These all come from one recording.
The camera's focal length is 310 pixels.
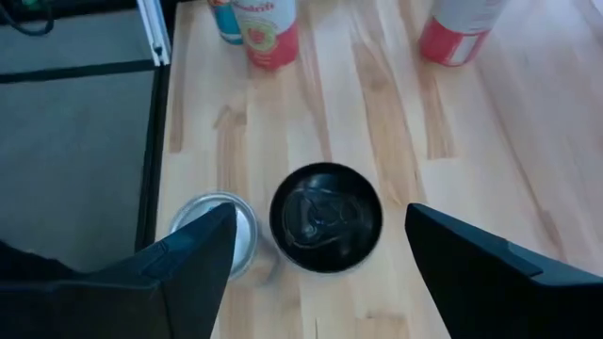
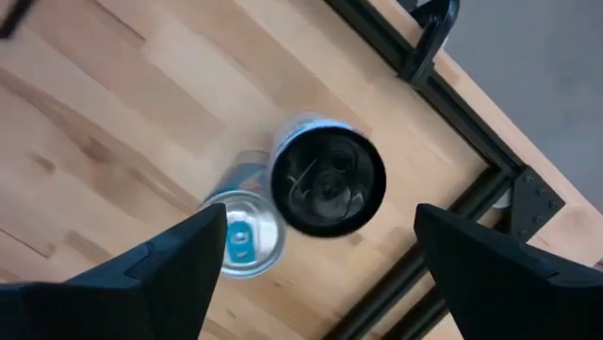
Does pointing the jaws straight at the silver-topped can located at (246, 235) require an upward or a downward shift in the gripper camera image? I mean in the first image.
down
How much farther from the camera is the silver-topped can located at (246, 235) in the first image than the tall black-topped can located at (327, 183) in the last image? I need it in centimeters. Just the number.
3.0
